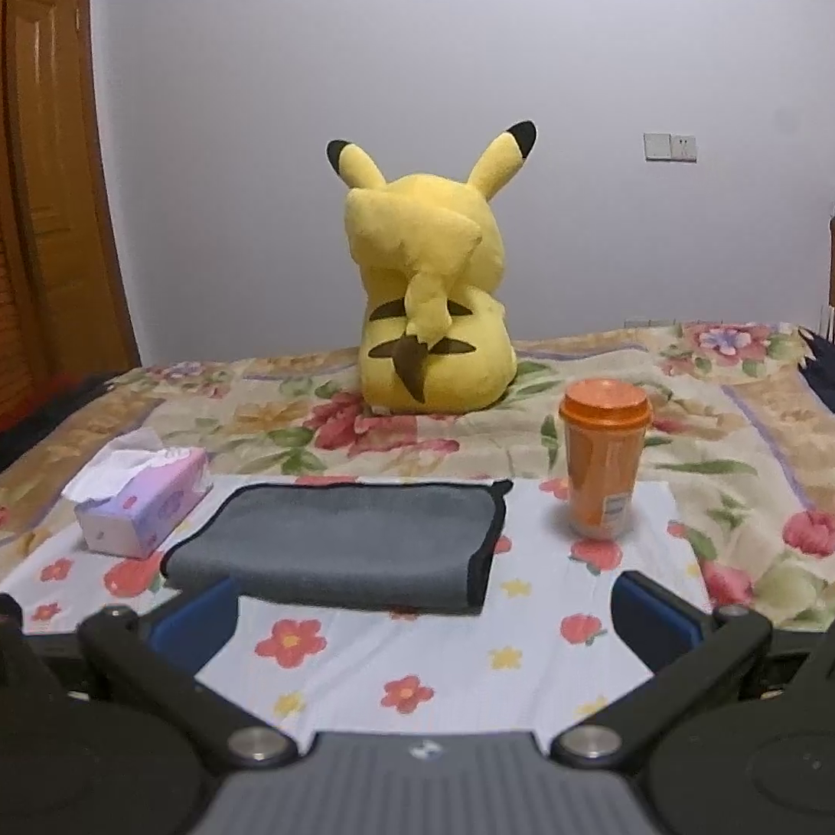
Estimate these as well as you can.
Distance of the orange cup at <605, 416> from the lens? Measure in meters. Approx. 0.450m.
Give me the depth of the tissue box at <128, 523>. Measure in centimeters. Approx. 51.0cm.
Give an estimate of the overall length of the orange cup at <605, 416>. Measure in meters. Approx. 0.144m.
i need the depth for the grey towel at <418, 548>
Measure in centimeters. Approx. 49.6cm.
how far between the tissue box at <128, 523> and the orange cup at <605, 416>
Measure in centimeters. Approx. 46.3cm.
